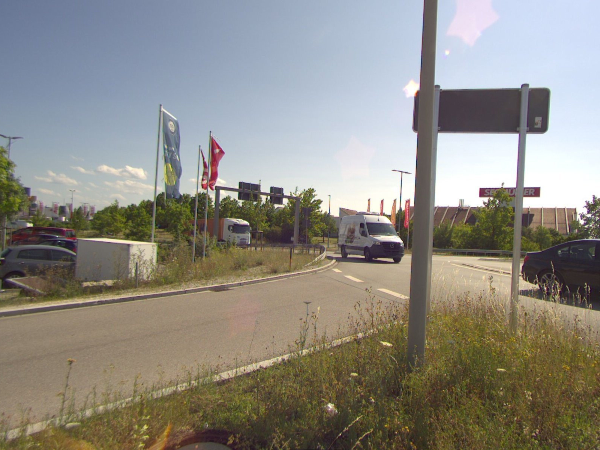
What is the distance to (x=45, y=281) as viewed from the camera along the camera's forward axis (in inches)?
404

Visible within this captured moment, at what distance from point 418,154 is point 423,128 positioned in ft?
0.76

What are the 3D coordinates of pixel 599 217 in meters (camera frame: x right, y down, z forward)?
(42.59, -1.04, 50.79)

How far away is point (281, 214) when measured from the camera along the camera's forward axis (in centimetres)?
6697

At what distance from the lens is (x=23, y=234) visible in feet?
101

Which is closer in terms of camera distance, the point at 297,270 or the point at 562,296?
the point at 562,296

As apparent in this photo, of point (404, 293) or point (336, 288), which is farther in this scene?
point (336, 288)

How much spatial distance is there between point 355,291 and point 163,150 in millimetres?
12938

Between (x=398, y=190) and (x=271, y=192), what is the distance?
16706 millimetres

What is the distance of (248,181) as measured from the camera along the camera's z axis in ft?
149

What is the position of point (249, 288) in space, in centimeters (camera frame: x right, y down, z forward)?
(-124, 150, 916)

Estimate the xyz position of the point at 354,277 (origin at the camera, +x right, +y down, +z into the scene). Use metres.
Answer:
(1.69, 1.57, 11.40)

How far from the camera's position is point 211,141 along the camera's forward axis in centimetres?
2179

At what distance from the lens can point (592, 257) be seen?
8.65 meters

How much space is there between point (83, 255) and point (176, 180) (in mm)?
6048

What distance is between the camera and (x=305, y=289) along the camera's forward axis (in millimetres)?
8850

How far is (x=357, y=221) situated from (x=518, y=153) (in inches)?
703

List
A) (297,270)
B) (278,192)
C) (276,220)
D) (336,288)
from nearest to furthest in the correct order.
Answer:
1. (336,288)
2. (297,270)
3. (278,192)
4. (276,220)

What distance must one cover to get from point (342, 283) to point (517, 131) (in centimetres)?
653

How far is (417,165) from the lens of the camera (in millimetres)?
3326

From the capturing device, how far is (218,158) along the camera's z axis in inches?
888

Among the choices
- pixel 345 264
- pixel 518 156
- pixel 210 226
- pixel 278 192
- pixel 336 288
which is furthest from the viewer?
pixel 210 226

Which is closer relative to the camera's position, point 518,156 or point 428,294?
point 518,156
